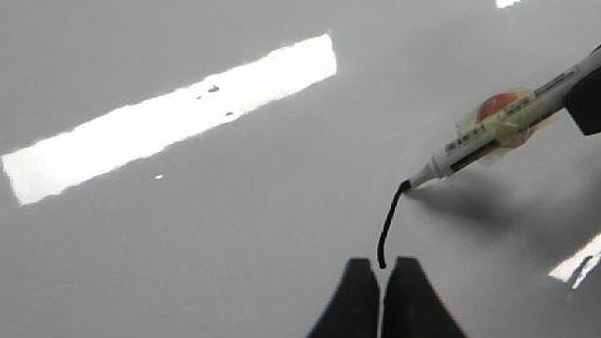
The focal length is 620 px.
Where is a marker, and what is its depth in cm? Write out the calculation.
Position in the image: (523, 115)
Opposite edges: (508, 104), (527, 135)
Apparent span = sqrt((527 - 508)^2 + (135 - 104)^2) = 36 px
Physical span: about 1.8 cm
Depth = focal length * physical span / apparent span = 620 * 1.8 / 36 = 31.0 cm
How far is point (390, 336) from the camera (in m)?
0.09
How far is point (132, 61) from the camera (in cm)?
31.0
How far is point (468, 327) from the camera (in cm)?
30.2
